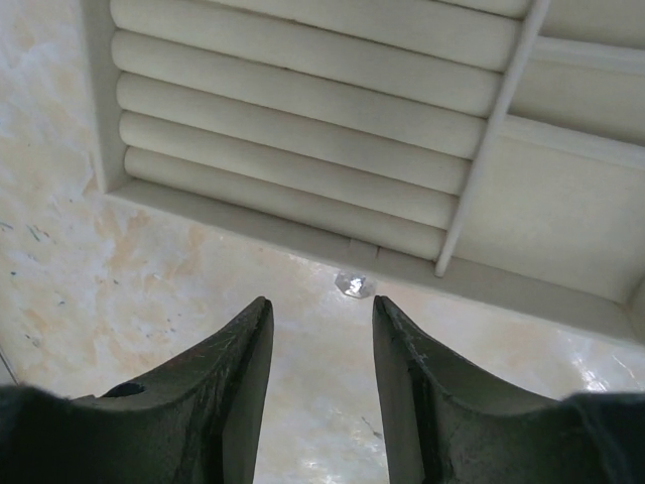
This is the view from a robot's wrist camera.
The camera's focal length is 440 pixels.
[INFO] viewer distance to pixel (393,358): 10.1 cm
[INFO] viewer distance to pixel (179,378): 8.0 cm
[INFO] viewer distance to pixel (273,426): 29.1 cm
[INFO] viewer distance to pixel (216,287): 23.7 cm
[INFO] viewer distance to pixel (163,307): 25.7 cm
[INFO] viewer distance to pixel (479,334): 21.0 cm
